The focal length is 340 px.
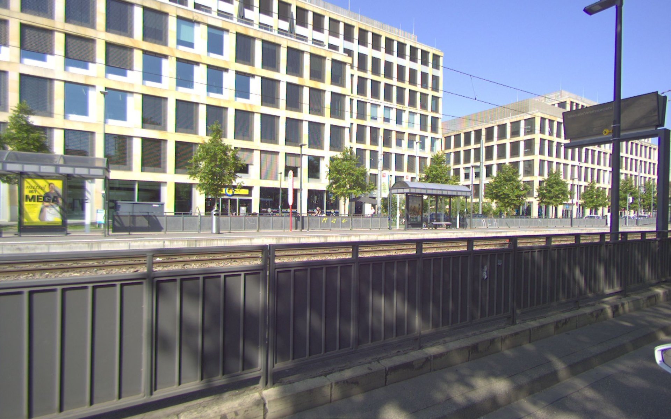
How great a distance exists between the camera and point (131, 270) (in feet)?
27.4

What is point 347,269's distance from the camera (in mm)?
6420

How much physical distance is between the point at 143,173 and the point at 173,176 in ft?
7.97

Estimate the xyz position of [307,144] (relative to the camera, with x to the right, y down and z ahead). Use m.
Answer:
(-3.53, -7.40, 39.26)

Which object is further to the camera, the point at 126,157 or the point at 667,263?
the point at 126,157

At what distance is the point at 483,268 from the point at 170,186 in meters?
33.0

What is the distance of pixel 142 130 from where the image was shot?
30.4m

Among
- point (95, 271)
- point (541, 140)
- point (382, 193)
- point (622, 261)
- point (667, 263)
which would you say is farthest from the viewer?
point (541, 140)

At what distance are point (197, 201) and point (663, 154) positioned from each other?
33.0 meters

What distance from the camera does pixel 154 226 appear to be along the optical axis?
15349mm

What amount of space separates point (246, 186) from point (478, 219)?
885 inches

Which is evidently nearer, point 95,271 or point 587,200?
point 95,271

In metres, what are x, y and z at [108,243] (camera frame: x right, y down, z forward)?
(-7.23, 0.95, 10.82)

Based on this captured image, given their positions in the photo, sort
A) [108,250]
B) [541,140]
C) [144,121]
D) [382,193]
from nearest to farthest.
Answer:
1. [108,250]
2. [144,121]
3. [382,193]
4. [541,140]

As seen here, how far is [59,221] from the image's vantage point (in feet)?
44.1

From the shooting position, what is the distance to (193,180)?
3278cm

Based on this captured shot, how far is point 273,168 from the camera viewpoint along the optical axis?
37.1 m

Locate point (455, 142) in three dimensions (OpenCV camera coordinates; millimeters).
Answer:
(26701, -15129, 77885)

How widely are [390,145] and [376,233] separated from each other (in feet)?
147

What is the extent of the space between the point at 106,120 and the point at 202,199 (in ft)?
33.0

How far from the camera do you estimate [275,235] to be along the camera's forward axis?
1369cm

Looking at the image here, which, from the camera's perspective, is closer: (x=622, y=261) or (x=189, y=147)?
(x=622, y=261)

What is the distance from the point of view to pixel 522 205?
45227mm
